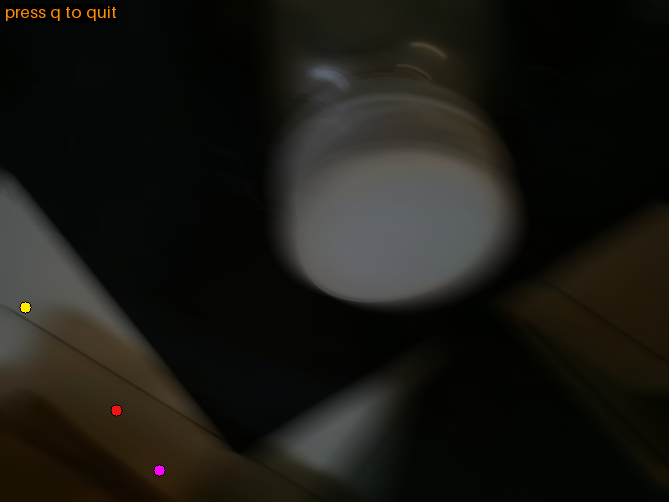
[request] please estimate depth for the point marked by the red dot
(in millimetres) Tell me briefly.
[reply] The camera is 791 mm from the point marked by the red dot.
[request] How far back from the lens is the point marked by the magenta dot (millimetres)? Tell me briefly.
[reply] Roughly 804 mm.
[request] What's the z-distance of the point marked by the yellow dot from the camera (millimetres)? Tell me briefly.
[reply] Maybe 766 mm.
